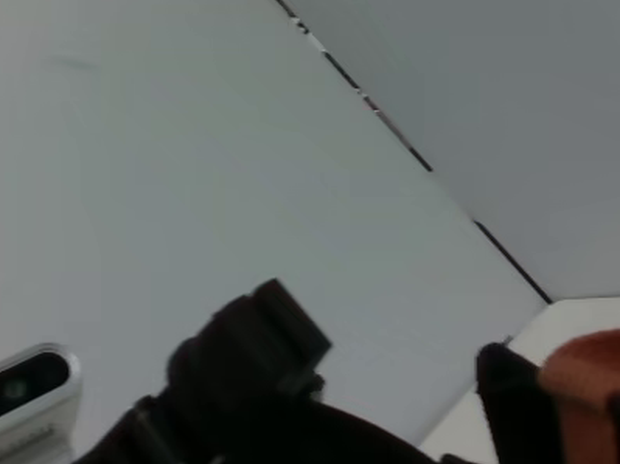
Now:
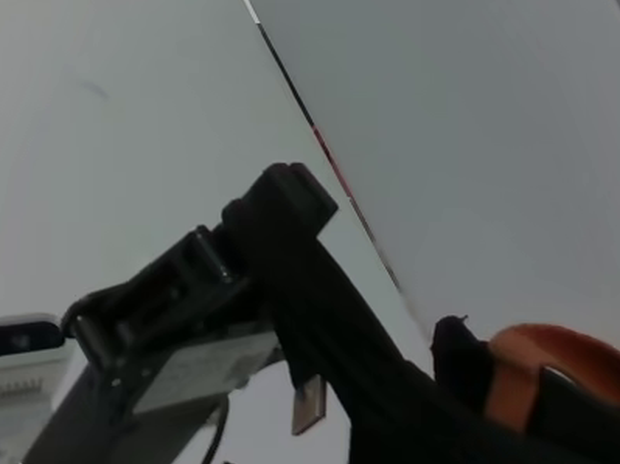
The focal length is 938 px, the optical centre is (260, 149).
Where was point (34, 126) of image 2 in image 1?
[22, 122]
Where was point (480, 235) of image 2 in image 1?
[515, 120]
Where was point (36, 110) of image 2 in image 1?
[20, 105]
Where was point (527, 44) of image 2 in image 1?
out of view
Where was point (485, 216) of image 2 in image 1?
[515, 99]
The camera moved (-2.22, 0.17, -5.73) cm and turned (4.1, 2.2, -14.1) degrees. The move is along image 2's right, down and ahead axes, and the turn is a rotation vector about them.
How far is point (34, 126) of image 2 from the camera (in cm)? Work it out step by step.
Same point in image 1: (22, 122)
Lens distortion: small
Without the rotation = (22, 122) rotated by (-4.1, -2.2, 14.1) degrees = (-10, 126)
Disparity in x = -10 - 34 = -44 px
Pixels from centre = -10 - 260 = -270 px
Depth = (focal length * move right - pixels from centre * move ahead) / disparity = (938 * (-2.22) - (-270) * (-5.73)) / (-44) = (-2082.36 - 1547.1) / (-44) = -3629.46 / (-44) = 82.5 cm
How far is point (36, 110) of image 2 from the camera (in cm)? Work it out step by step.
Same point in image 1: (20, 105)
Lens distortion: small
Without the rotation = (20, 105) rotated by (-4.1, -2.2, 14.1) degrees = (-8, 109)
Disparity in x = -8 - 36 = -44 px
Pixels from centre = -8 - 260 = -268 px
Depth = (focal length * move right - pixels from centre * move ahead) / disparity = (938 * (-2.22) - (-268) * (-5.73)) / (-44) = (-2082.36 - 1535.64) / (-44) = -3618 / (-44) = 82.2 cm
